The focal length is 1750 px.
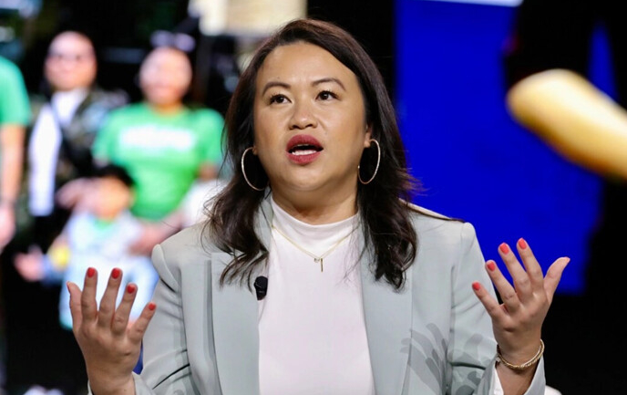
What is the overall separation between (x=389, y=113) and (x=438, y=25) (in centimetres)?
368

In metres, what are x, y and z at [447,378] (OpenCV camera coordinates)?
(0.28, 0.38, 3.69)

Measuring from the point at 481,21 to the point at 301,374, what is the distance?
417 centimetres

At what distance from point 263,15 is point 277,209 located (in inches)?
152

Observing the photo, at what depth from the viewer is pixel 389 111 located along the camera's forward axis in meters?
3.99

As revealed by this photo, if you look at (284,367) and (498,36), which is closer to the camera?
(284,367)

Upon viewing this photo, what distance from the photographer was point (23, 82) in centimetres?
777

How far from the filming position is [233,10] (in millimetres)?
7724

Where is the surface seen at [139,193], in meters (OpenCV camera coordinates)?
(-0.77, -0.02, 7.77)

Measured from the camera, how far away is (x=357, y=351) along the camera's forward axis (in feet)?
11.9

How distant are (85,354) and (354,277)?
836 mm

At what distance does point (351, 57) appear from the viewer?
12.6ft

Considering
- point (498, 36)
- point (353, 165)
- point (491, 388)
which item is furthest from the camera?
point (498, 36)

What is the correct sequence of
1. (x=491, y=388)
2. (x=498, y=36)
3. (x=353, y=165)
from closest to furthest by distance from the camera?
(x=491, y=388)
(x=353, y=165)
(x=498, y=36)

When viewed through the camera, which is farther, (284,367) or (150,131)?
(150,131)

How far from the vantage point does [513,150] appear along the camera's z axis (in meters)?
7.52

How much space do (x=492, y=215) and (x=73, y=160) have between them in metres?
1.87

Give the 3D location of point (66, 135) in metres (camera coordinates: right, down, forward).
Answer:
(-1.10, -0.27, 7.79)

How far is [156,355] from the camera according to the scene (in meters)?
3.69

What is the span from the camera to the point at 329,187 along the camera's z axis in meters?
3.81

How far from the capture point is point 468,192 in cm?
751

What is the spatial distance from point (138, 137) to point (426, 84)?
4.27ft

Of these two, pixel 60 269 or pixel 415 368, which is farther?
pixel 60 269
